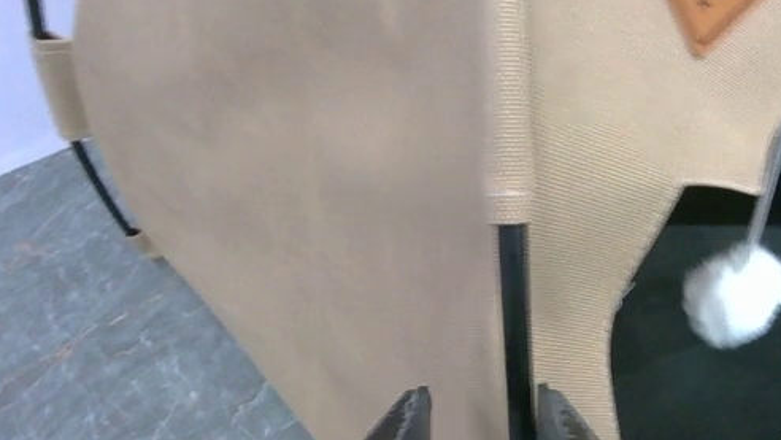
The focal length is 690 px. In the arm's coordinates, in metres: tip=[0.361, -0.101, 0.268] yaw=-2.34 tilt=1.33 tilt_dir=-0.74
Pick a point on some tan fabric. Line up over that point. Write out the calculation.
Tan fabric: pixel (53, 59)
Going straight down, the gripper lands at: (500, 435)
Error right in the picture ≈ -0.202 m
Error up in the picture ≈ 0.189 m
Picture right, in the arm's axes = (cos(yaw), sin(yaw)) = (cos(-2.34), sin(-2.34)) = (-0.696, -0.718)
Picture up, in the arm's axes = (-sin(yaw), cos(yaw)) = (0.718, -0.696)
Move = error right × picture right + error up × picture up = -0.202 × (-0.696, -0.718) + 0.189 × (0.718, -0.696) = (0.276, 0.013) m
Target = tip + move = (0.361, -0.101) + (0.276, 0.013) = (0.637, -0.088) m
Distance to move = √(0.276² + 0.013²) = 0.276 m
Lined up before the move (within 0.02 m)? 0.276 ≥ 0.02, so no
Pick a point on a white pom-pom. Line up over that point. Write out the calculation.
White pom-pom: pixel (740, 289)
Going straight down, the gripper lands at: (500, 435)
Error right in the picture ≈ 0.087 m
Error up in the picture ≈ 0.081 m
Picture right, in the arm's axes = (cos(yaw), sin(yaw)) = (cos(-2.34), sin(-2.34)) = (-0.696, -0.718)
Picture up, in the arm's axes = (-sin(yaw), cos(yaw)) = (0.718, -0.696)
Move = error right × picture right + error up × picture up = 0.087 × (-0.696, -0.718) + 0.081 × (0.718, -0.696) = (-0.002, -0.119) m
Target = tip + move = (0.361, -0.101) + (-0.002, -0.119) = (0.359, -0.220) m
Distance to move = √((-0.002)² + (-0.119)²) = 0.119 m
Lined up before the move (within 0.02 m)? 0.119 ≥ 0.02, so no
